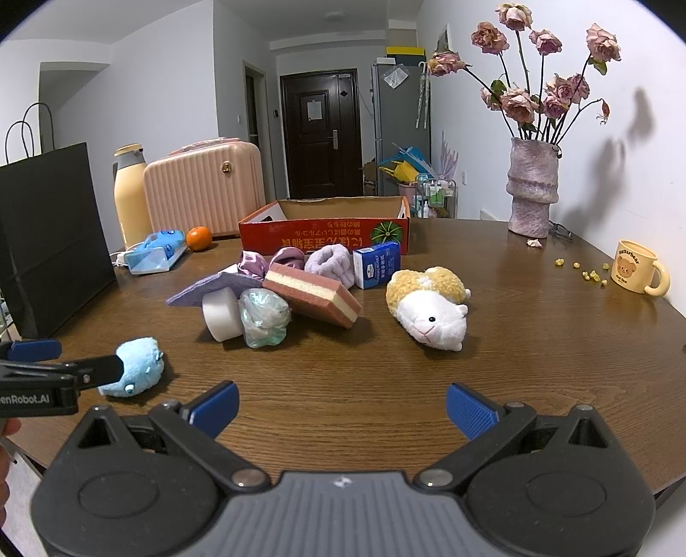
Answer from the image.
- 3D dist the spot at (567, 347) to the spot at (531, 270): 9.5in.
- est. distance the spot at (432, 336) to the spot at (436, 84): 114.7in.
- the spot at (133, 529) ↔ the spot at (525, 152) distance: 32.2in.
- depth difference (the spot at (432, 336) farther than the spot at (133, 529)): 10.8in.
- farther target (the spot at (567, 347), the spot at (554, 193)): The spot at (554, 193).
